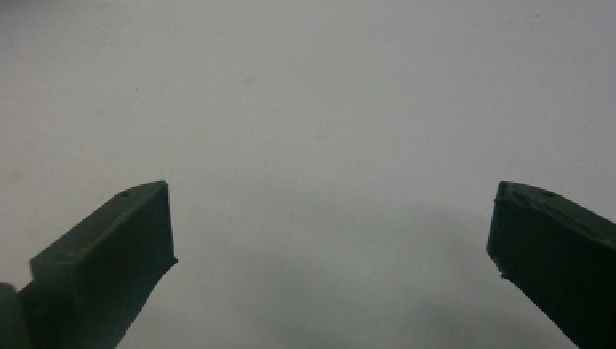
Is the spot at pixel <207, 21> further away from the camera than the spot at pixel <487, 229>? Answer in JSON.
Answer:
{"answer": true}
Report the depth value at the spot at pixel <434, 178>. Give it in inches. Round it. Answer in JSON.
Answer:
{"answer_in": 6}
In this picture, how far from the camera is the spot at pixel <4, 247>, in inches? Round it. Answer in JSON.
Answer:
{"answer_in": 5}
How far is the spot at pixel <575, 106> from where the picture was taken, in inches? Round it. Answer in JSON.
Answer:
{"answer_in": 6}
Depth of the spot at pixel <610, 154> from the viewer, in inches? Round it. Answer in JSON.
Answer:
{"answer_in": 6}
